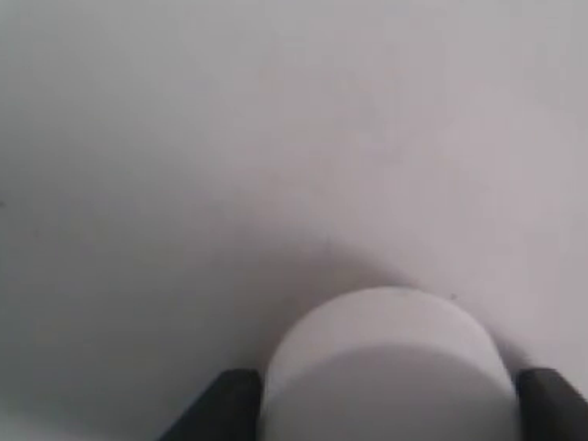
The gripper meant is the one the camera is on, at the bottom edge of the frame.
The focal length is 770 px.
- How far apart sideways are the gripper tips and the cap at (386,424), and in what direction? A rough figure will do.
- Left: 1 mm
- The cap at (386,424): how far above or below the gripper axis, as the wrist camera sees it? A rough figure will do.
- Up: 13 mm
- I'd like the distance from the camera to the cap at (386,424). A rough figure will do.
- 100 mm
